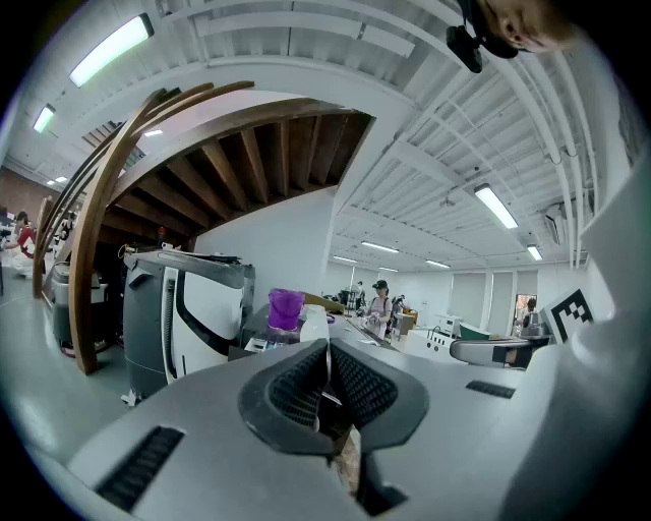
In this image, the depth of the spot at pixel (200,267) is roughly 63.8 centimetres.
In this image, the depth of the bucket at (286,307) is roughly 63.0 centimetres.
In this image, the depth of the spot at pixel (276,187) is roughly 173.6 centimetres.
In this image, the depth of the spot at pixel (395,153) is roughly 125.7 centimetres.
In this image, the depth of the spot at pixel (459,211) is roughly 205.4 centimetres.
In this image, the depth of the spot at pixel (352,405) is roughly 7.5 centimetres.
